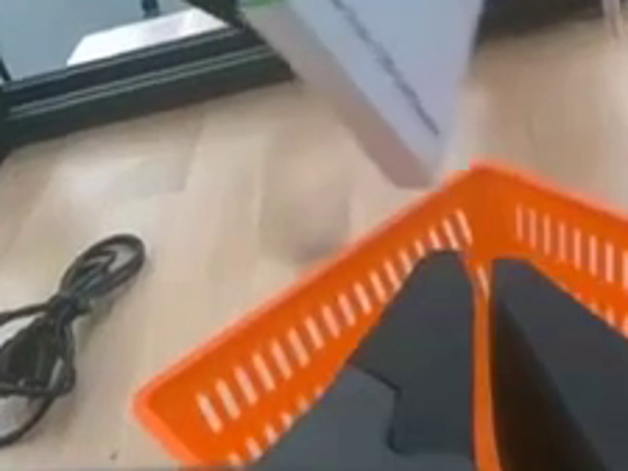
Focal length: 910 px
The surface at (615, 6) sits 525 mm from the camera.
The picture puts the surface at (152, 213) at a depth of 501 mm.
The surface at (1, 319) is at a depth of 399 mm.
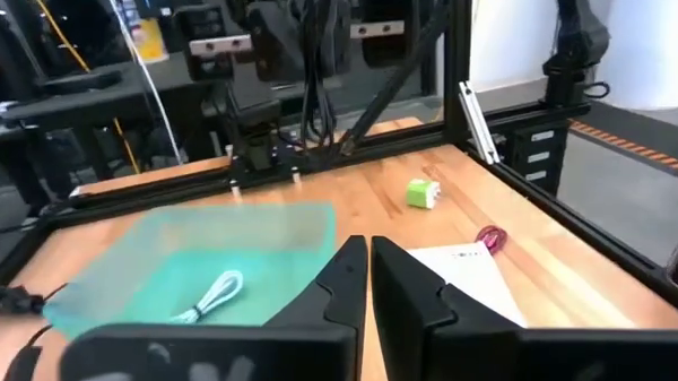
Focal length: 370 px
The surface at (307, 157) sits 666 mm from the camera.
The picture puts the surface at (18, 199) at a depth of 2739 mm.
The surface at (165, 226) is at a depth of 483 mm.
